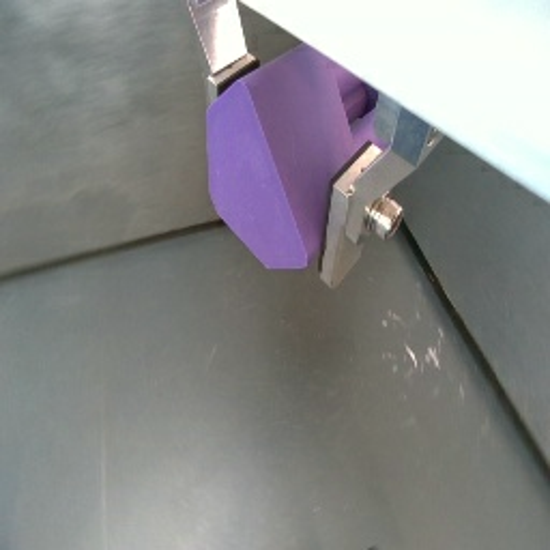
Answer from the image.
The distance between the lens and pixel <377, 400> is 22.0 cm.
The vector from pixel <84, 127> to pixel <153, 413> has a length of 17.2 cm.
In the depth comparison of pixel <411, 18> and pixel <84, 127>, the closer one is pixel <411, 18>.
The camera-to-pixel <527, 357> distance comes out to 20.8 cm.
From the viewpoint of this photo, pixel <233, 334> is 24.3 cm away.
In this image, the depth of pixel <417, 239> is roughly 27.2 cm.
